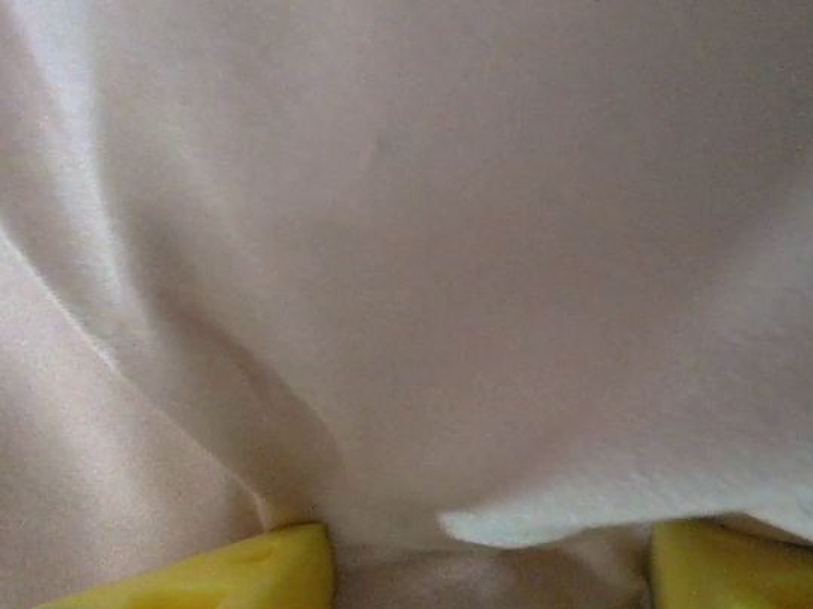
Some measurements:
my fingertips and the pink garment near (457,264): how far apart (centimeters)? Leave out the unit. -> 5
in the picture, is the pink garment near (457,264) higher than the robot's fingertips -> yes
